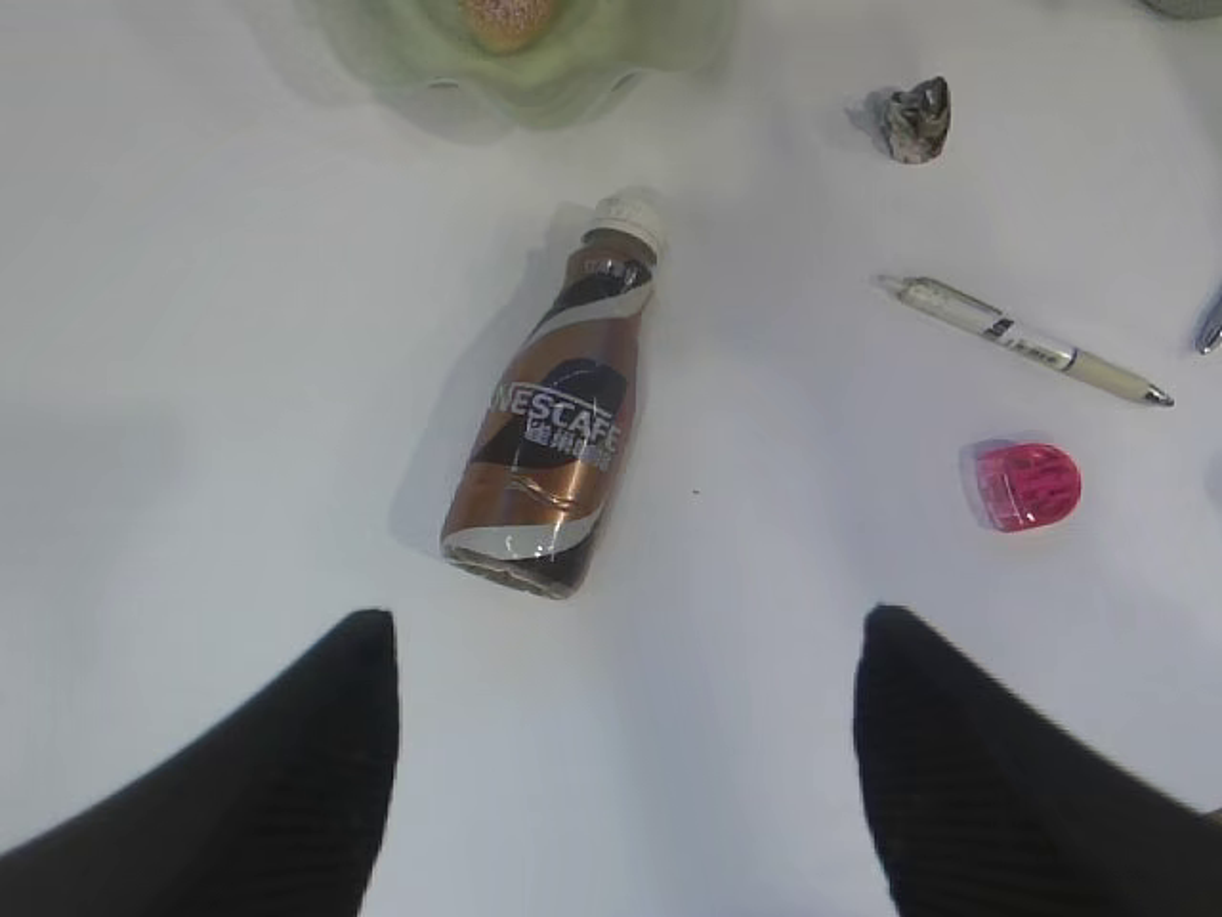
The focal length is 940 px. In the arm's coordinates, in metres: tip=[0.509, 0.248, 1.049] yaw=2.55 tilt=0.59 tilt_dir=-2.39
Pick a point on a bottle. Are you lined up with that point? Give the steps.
Bottle: pixel (537, 488)
Where the gripper would land: (519, 635)
Offset right in the picture ≈ 0.002 m
Offset up in the picture ≈ 0.053 m
Picture right, in the arm's axes = (cos(yaw), sin(yaw)) = (cos(2.55), sin(2.55)) = (-0.830, 0.558)
Picture up, in the arm's axes = (-sin(yaw), cos(yaw)) = (-0.558, -0.830)
Move = offset right × picture right + offset up × picture up = 0.002 × (-0.830, 0.558) + 0.053 × (-0.558, -0.830) = (-0.031, -0.043) m
Goal = tip + move = (0.509, 0.248) + (-0.031, -0.043) = (0.478, 0.205) m
Distance to move = √((-0.031)² + (-0.043)²) = 0.053 m
Lined up (within 0.02 m)? 0.053 ≥ 0.02, so no
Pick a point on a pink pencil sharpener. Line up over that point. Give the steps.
Pink pencil sharpener: pixel (1028, 482)
Where the gripper would land: (519, 635)
Offset right in the picture ≈ 0.221 m
Offset up in the picture ≈ 0.069 m
Picture right, in the arm's axes = (cos(yaw), sin(yaw)) = (cos(2.55), sin(2.55)) = (-0.830, 0.558)
Picture up, in the arm's axes = (-sin(yaw), cos(yaw)) = (-0.558, -0.830)
Move = offset right × picture right + offset up × picture up = 0.221 × (-0.830, 0.558) + 0.069 × (-0.558, -0.830) = (-0.222, 0.066) m
Goal = tip + move = (0.509, 0.248) + (-0.222, 0.066) = (0.287, 0.314) m
Distance to move = √((-0.222)² + 0.066²) = 0.232 m
Lined up already (within 0.02 m)? 0.232 ≥ 0.02, so no
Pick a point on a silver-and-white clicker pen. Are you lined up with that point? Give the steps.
Silver-and-white clicker pen: pixel (930, 297)
Where the gripper would land: (519, 635)
Offset right in the picture ≈ 0.184 m
Offset up in the picture ≈ 0.155 m
Picture right, in the arm's axes = (cos(yaw), sin(yaw)) = (cos(2.55), sin(2.55)) = (-0.830, 0.558)
Picture up, in the arm's axes = (-sin(yaw), cos(yaw)) = (-0.558, -0.830)
Move = offset right × picture right + offset up × picture up = 0.184 × (-0.830, 0.558) + 0.155 × (-0.558, -0.830) = (-0.239, -0.026) m
Goal = tip + move = (0.509, 0.248) + (-0.239, -0.026) = (0.270, 0.222) m
Distance to move = √((-0.239)² + (-0.026)²) = 0.240 m
Lined up (within 0.02 m)? 0.240 ≥ 0.02, so no
